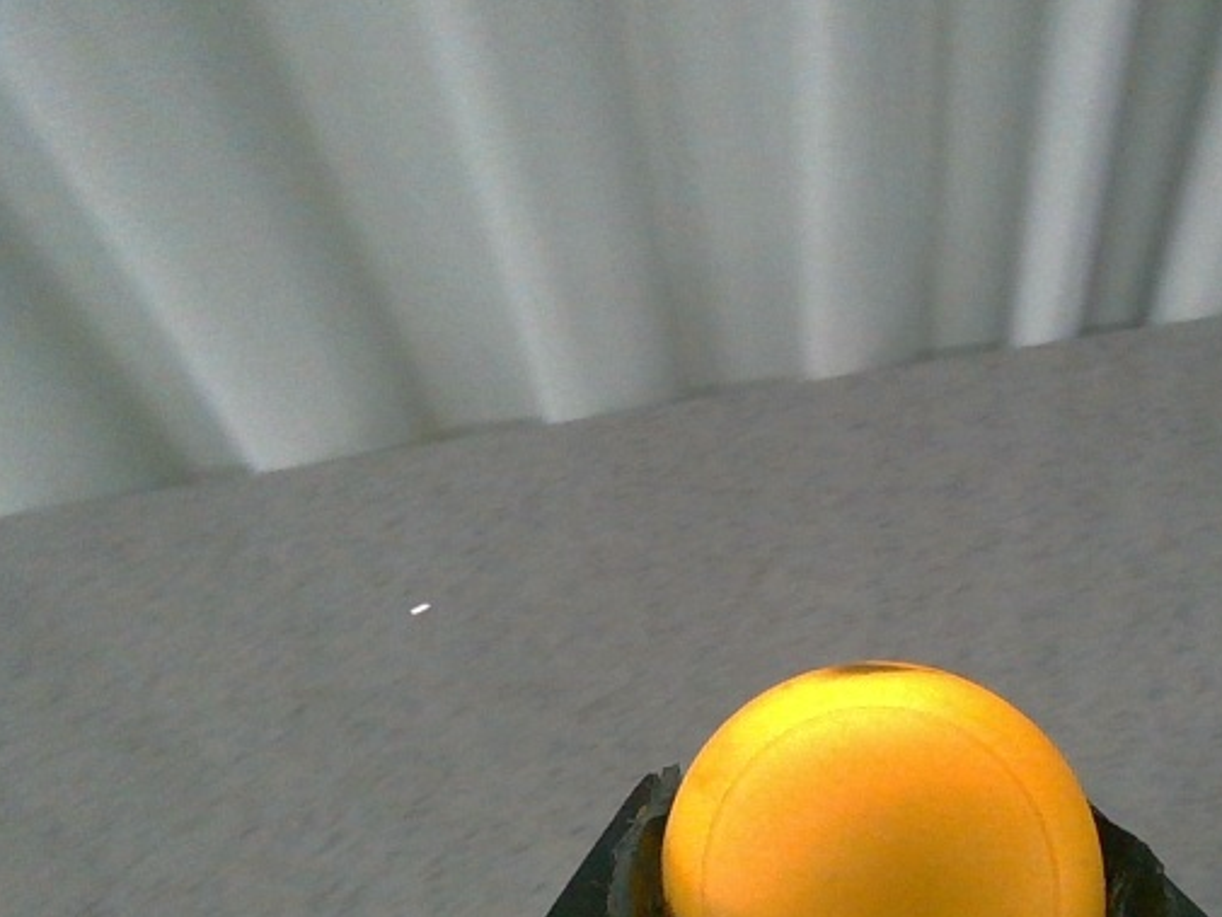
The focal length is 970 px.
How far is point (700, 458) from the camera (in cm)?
49.0
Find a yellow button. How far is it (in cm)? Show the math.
Location: (886, 877)
Edges: (669, 904), (1102, 904)
Span in the image = 1102 - 669 = 433 px
True span ~ 3.5 cm
Distance from the camera = focal length * true span / span in the image = 970 * 3.5 / 433 = 7.8 cm
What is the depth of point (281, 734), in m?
0.389
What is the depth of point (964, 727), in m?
0.083
